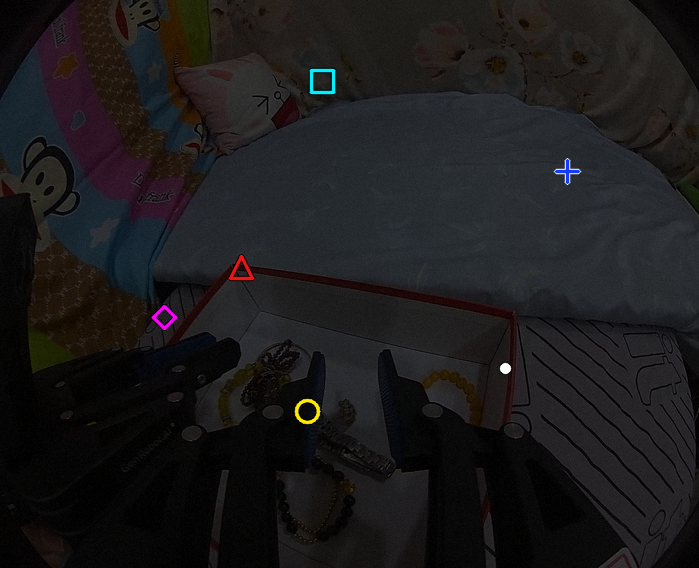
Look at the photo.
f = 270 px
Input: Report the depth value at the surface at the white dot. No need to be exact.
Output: 13 centimetres.
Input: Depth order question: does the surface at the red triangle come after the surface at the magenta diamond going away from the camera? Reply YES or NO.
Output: NO.
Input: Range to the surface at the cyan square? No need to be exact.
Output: 72 centimetres.
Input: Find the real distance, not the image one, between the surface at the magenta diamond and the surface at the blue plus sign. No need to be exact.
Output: 65 centimetres.
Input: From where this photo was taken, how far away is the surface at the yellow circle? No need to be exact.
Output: 8 centimetres.
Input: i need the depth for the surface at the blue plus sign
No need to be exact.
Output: 31 centimetres.
